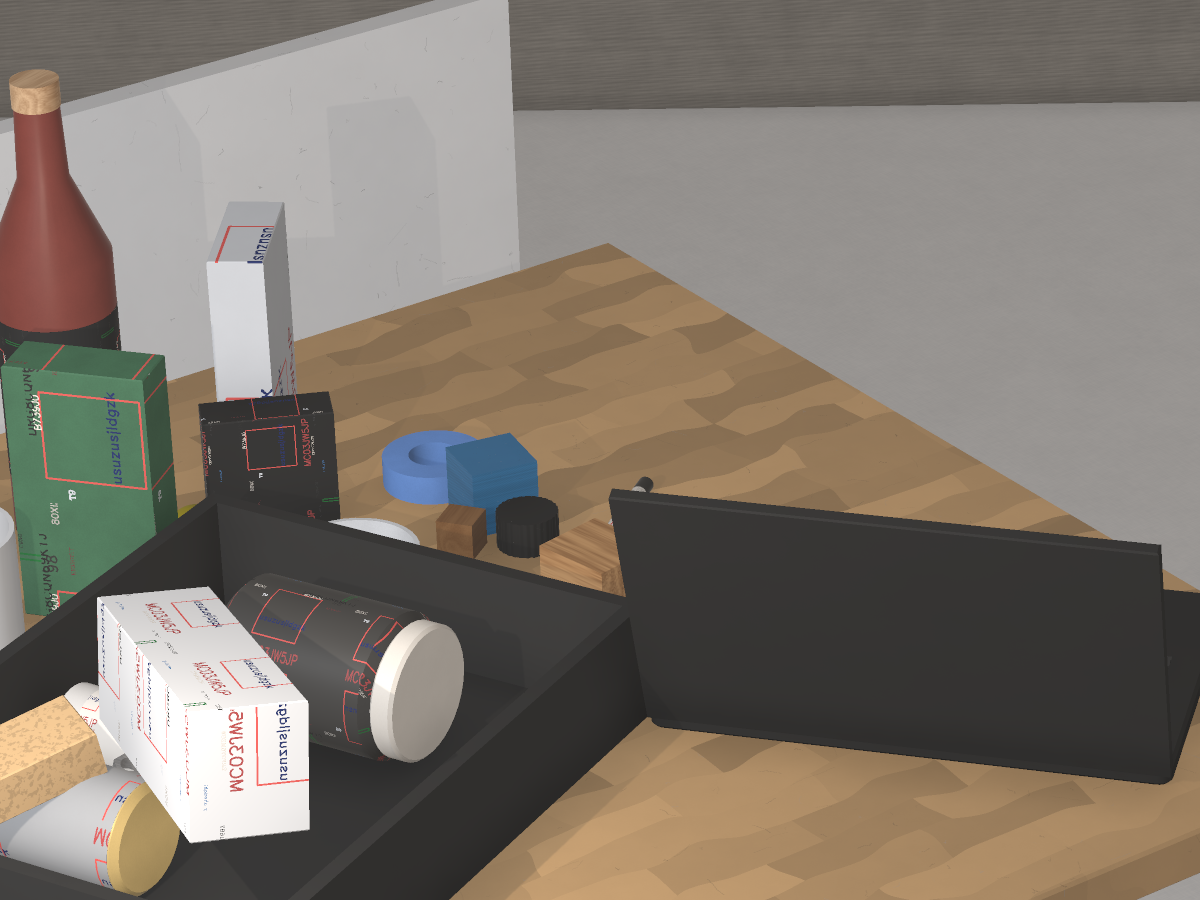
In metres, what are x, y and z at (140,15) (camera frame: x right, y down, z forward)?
(-0.570, -0.539, 5.817)

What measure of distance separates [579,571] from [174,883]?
34.5 cm

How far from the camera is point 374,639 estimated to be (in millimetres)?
2634

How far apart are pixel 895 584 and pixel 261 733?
367mm

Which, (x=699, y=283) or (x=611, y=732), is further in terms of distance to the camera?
(x=699, y=283)

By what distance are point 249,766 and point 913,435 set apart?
72.0 cm

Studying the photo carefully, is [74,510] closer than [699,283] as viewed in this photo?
Yes

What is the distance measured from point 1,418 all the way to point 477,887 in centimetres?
79.7

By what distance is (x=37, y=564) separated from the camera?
111.47 inches

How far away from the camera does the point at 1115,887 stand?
8.423ft

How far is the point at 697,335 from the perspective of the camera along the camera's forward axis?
3.165 metres

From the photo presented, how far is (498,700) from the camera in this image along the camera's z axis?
8.972ft

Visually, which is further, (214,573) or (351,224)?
(351,224)

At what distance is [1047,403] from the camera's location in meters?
5.091

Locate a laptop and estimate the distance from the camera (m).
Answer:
(909, 636), 2.591 m

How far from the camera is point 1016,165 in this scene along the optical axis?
222.70 inches

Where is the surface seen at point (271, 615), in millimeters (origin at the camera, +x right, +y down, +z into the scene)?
(-187, 94, 2664)

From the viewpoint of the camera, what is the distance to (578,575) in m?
2.778
